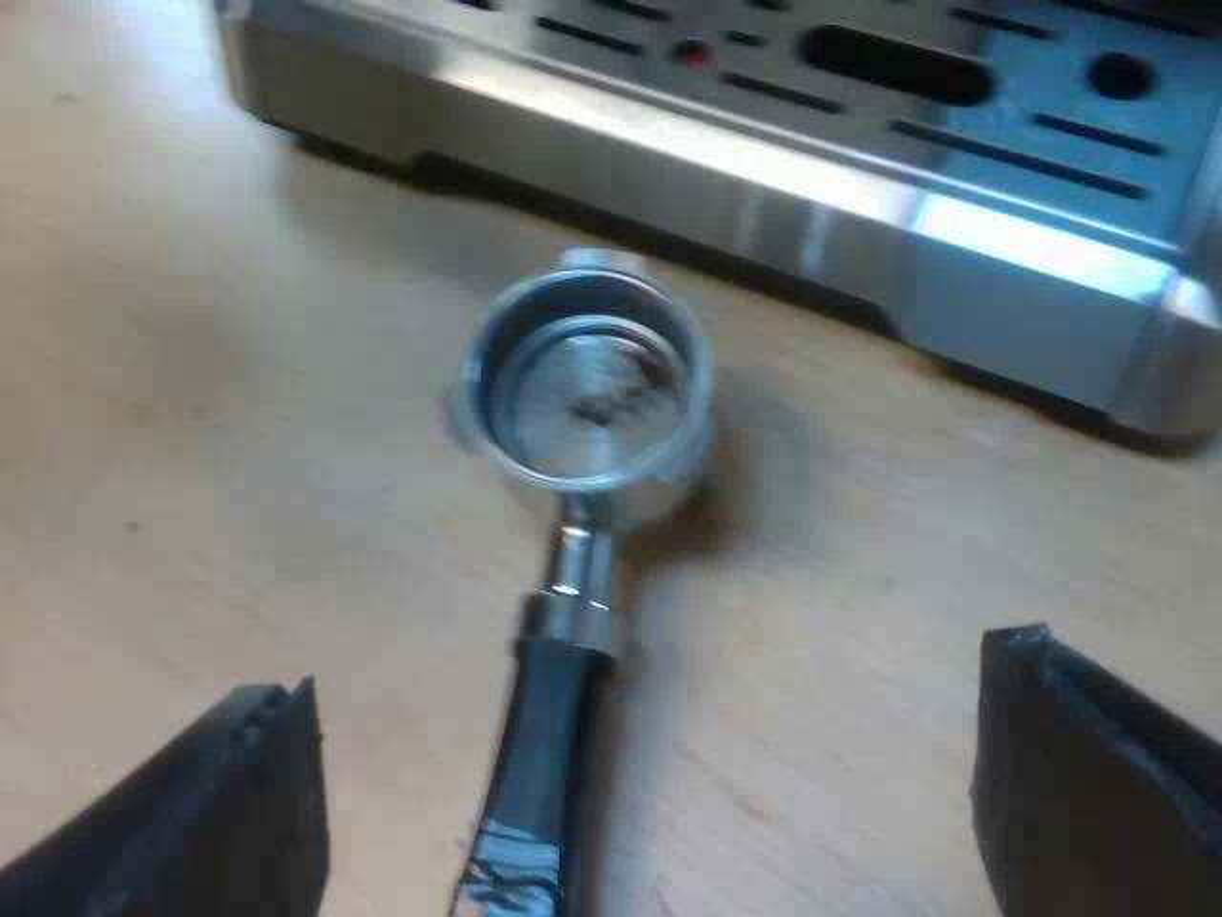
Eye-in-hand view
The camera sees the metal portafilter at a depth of 29.3 centimeters.
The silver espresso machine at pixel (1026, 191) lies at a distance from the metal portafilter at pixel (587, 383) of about 12.0 centimeters.
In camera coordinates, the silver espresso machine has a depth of 29.5 centimeters.
